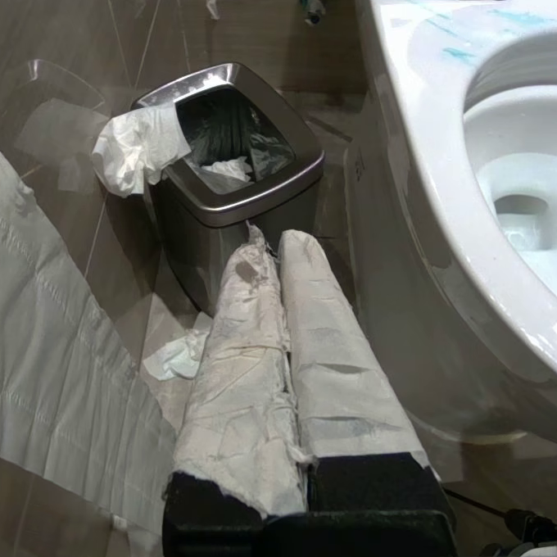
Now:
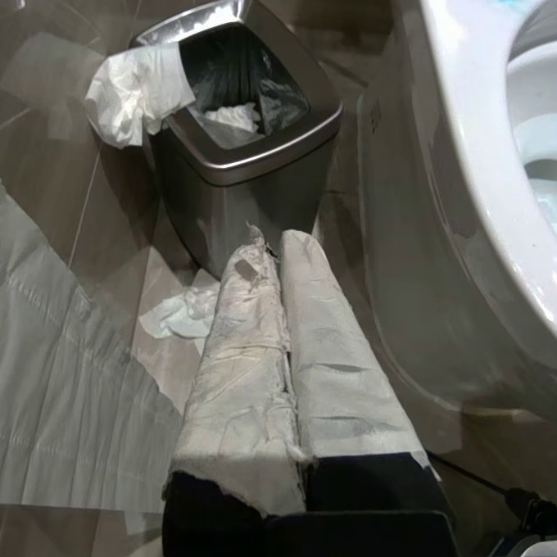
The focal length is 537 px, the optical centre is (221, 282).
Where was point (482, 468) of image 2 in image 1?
[484, 497]
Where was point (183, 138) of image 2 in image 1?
[181, 186]
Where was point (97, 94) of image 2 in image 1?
[103, 149]
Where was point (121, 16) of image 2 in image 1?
[123, 87]
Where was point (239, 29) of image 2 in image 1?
[229, 91]
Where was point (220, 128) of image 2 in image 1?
[215, 177]
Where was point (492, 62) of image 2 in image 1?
[450, 107]
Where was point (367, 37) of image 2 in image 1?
[348, 97]
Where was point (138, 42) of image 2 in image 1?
[139, 104]
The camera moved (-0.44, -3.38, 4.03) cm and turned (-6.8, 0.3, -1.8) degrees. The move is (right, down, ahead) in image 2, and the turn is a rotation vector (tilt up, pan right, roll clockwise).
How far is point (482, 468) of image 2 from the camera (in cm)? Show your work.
Same point in image 1: (484, 497)
Lens distortion: small
With the camera's turn undone = (484, 497) rotated by (6.8, -0.3, 1.8) degrees = (465, 433)
Shift in y = 433 - 468 = -35 px
Pixels from centre = 433 - 282 = 151 px
Depth = (focal length * move down - pixels from centre * move ahead) / shift = (537 * (-3.38) - 151 * 4.03) / (-35) = (-1815.06 - 608.53) / (-35) = -2423.59 / (-35) = 69.2 cm
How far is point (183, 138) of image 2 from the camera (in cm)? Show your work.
Same point in image 1: (181, 186)
Lens distortion: small
With the camera's turn undone = (181, 186) rotated by (6.8, -0.3, 1.8) degrees = (181, 117)
Shift in y = 117 - 138 = -21 px
Pixels from centre = 117 - 282 = -165 px
Depth = (focal length * move down - pixels from centre * move ahead) / shift = (537 * (-3.38) - (-165) * 4.03) / (-21) = (-1815.06 - (-664.95)) / (-21) = -1150.11 / (-21) = 54.8 cm
